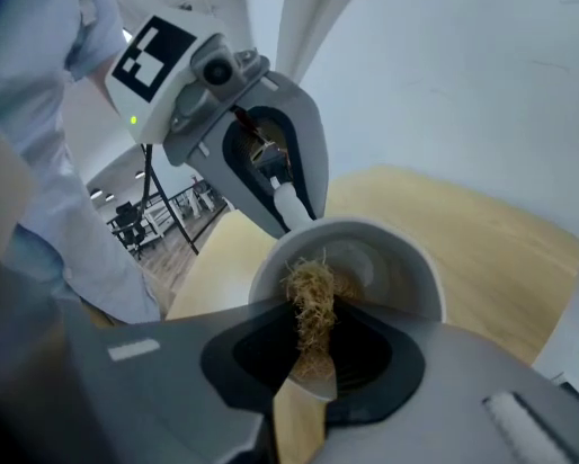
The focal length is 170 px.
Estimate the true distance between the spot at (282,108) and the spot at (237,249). Somewhere around 0.309 metres.
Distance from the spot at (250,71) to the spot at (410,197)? They're about 0.353 metres apart.
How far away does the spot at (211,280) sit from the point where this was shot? It's roughly 0.298 metres from the lens.
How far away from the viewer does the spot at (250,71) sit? It's about 0.089 metres away.
